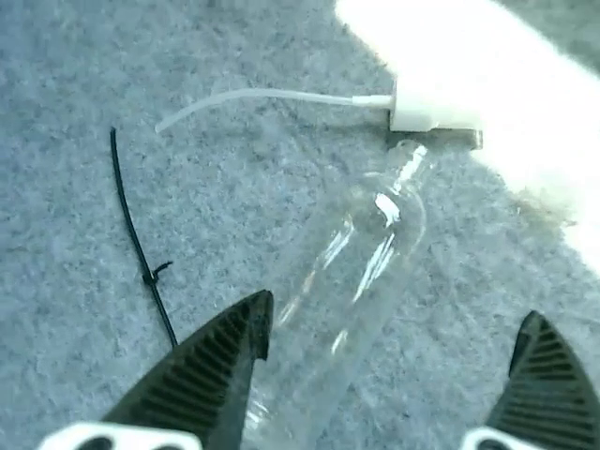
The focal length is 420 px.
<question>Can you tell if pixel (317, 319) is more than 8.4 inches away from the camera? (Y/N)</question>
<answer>N</answer>
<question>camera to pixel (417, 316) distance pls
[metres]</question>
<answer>0.160 metres</answer>
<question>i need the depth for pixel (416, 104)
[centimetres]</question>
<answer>16.7 centimetres</answer>
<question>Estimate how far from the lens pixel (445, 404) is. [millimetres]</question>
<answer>150 millimetres</answer>
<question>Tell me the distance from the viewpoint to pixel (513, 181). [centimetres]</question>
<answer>17.1 centimetres</answer>
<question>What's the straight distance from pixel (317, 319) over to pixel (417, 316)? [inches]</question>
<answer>1.5 inches</answer>
